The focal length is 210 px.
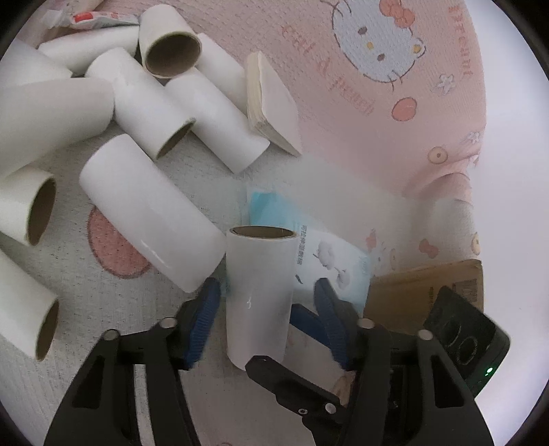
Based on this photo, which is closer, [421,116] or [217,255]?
[217,255]

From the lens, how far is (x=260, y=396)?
156mm

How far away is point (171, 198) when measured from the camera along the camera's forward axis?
0.114 meters

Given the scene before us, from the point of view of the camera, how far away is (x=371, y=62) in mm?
217

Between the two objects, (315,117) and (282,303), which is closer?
(282,303)

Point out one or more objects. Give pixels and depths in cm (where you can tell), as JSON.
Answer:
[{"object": "cardboard box", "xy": [422, 292], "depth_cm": 19.5}, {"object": "blue tissue pack", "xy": [329, 257]}, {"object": "white paper roll", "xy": [260, 294], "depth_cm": 10.8}, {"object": "pink cartoon mat", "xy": [343, 113], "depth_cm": 29.4}, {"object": "small tube", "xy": [100, 19]}]

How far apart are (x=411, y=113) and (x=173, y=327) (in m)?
0.485

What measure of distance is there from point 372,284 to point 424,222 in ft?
1.097

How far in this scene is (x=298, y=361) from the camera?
0.636 ft

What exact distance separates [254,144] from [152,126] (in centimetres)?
8.2

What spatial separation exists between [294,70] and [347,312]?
273mm

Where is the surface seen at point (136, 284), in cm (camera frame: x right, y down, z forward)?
(-9.2, 3.8, 11.8)

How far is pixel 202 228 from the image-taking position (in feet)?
0.412

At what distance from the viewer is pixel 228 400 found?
13.6 cm

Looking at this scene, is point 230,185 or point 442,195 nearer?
point 230,185

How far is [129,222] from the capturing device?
9.9 cm

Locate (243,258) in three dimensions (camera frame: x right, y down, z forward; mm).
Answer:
(-15, 15, 106)

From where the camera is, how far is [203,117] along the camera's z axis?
13.9 cm
